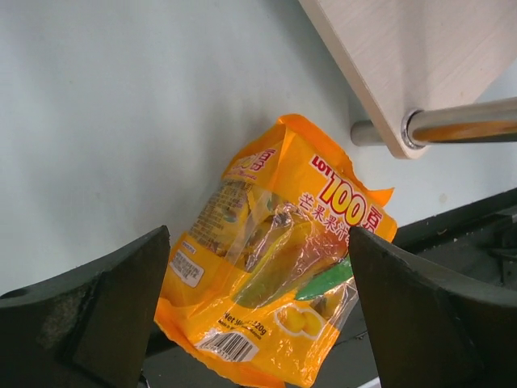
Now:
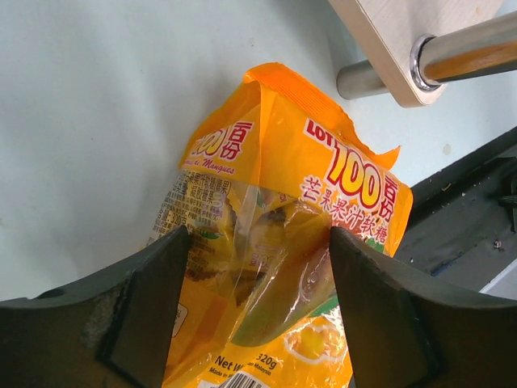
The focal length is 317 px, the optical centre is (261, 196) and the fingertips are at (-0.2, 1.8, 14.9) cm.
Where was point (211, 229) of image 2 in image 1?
[231, 215]
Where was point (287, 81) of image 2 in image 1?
[306, 127]
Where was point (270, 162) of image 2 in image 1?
[282, 178]
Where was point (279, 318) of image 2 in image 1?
[272, 290]
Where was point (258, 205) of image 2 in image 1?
[268, 206]
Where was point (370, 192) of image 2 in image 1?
[353, 215]
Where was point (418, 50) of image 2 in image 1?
[408, 118]
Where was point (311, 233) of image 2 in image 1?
[303, 233]
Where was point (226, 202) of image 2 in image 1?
[245, 198]
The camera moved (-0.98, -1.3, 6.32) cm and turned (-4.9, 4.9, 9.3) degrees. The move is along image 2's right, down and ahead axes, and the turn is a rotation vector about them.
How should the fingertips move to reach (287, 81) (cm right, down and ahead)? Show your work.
Same point in image 1: (306, 127)
Lens distortion: small
With the camera's turn undone = (306, 127) rotated by (4.9, -4.9, -9.3) degrees = (265, 94)
Disparity in x = 265 - 287 = -22 px
Pixels from centre = 265 - 261 = 4 px
Depth = (focal length × move right - pixels from centre × move ahead) / disparity = (317 × (-0.98) - 4 × 6.32) / (-22) = (-310.66 - 25.28) / (-22) = -335.94 / (-22) = 15.3 cm
Right of the camera = (x - centre x) × depth / focal length = (287 - 261) × 15.3 / 317 = 1.3 cm
Down from the camera = (y - centre y) × depth / focal length = (81 - 196) × 15.3 / 317 = -5.6 cm
Offset = (right, down, depth) - fingertips = (1.3, -5.6, 15.3) - (-0.2, 1.8, 14.9) = (1.5, -7.4, 0.4) cm
Is that point where the fingertips would close? no
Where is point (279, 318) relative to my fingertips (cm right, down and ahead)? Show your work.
Same point in image 1: (272, 290)
Lens distortion: small
With the camera's turn undone = (272, 290) rotated by (4.9, -4.9, -9.3) degrees = (258, 260)
Disparity in y = 260 - 318 = -58 px
Pixels from centre = 260 - 196 = 64 px
Depth = (focal length × move down - pixels from centre × move ahead) / disparity = (317 × (-1.3) - 64 × 6.32) / (-58) = (-412.1 - 404.48) / (-58) = -816.58 / (-58) = 14.1 cm
Right of the camera = (x - centre x) × depth / focal length = (279 - 261) × 14.1 / 317 = 0.8 cm
Down from the camera = (y - centre y) × depth / focal length = (318 - 196) × 14.1 / 317 = 5.4 cm
Offset = (right, down, depth) - fingertips = (0.8, 5.4, 14.1) - (-0.2, 1.8, 14.9) = (1.0, 3.6, -0.8) cm
Is that point where the fingertips would close? maybe
